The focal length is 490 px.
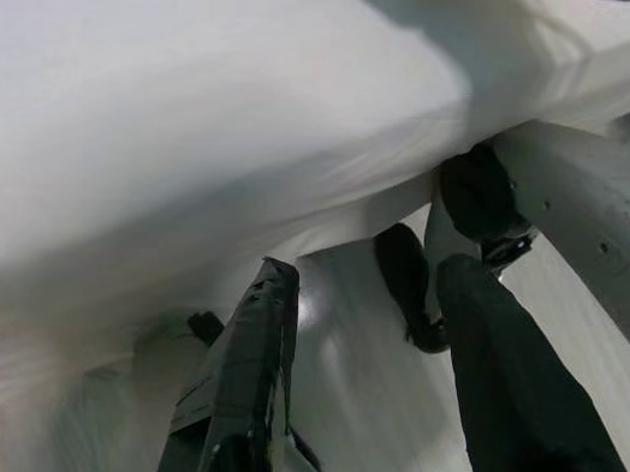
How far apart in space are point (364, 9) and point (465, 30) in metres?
0.06

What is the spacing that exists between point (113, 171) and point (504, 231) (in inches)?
10.61

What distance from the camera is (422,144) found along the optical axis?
26.8 cm

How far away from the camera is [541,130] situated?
1.048ft

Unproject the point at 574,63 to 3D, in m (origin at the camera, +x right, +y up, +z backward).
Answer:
(0.147, 0.098, -0.275)

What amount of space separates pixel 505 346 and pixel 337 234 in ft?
1.07

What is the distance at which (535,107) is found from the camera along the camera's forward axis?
289mm

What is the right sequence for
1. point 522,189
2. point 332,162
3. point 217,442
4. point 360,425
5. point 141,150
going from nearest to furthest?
point 217,442, point 141,150, point 332,162, point 522,189, point 360,425

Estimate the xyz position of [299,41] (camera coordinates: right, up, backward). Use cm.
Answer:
(-0.7, 9.1, -22.8)

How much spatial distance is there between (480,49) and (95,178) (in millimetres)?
197

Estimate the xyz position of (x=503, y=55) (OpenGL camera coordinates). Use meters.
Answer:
(0.100, 0.095, -0.256)

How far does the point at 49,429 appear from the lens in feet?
1.83

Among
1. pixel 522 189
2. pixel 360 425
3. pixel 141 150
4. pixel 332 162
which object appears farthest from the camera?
pixel 360 425

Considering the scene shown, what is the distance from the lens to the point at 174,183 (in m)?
0.21

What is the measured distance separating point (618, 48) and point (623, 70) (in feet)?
0.08

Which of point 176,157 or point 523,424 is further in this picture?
point 176,157

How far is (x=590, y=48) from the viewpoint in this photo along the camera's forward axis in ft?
0.90

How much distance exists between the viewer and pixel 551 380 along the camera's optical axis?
2.76 inches

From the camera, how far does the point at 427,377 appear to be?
64.8 centimetres

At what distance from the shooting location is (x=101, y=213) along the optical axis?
0.20 metres

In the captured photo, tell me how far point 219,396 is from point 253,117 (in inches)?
6.75

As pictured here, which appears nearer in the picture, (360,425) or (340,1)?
(340,1)

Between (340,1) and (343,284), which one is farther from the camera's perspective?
(343,284)
